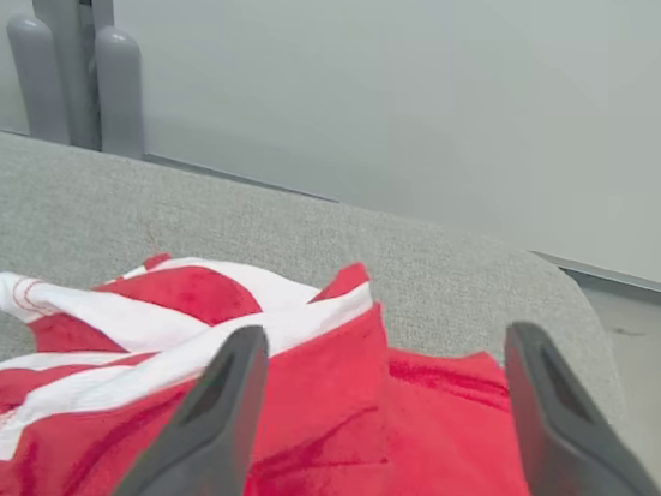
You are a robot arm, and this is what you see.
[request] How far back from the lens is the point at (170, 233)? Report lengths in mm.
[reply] Around 332 millimetres.
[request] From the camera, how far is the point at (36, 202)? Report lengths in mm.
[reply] Around 331 millimetres.
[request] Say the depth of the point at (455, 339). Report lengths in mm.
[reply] Around 332 millimetres.
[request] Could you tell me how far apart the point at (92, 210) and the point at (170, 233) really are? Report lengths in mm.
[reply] Around 42 millimetres.
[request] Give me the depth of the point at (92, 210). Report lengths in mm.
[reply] Around 329 millimetres.
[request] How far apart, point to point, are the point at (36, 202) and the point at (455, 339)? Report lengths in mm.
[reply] Around 241 millimetres.
